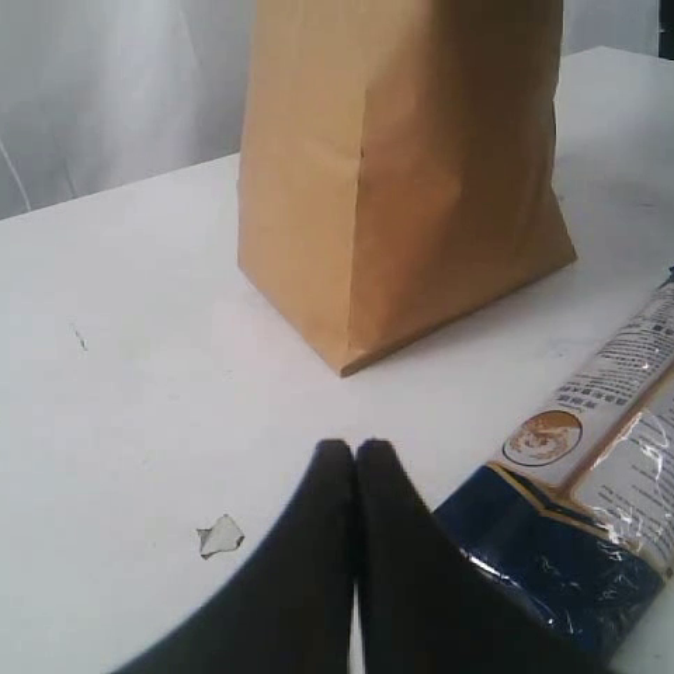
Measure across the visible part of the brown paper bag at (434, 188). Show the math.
Physical span ~ 20.4 cm
Opposite edges: (239, 188), (552, 188)
Apparent span = 552 - 239 = 313 px
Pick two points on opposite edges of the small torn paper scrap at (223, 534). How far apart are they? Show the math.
Physical span ~ 2.1 cm
Opposite edges: (198, 548), (239, 527)
Apparent span = sqrt((239 - 198)**2 + (548 - 527)**2) = 46 px
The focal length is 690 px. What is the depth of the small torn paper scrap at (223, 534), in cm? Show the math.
Depth = focal length * physical span / apparent span = 690 * 2.1 / 46 = 31.5 cm
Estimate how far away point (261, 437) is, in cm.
38.5
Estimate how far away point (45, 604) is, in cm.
30.9
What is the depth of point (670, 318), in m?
0.40
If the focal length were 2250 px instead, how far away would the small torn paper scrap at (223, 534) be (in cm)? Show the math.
Depth = focal length * physical span / apparent span = 2250 * 2.1 / 46 = 102.7 cm
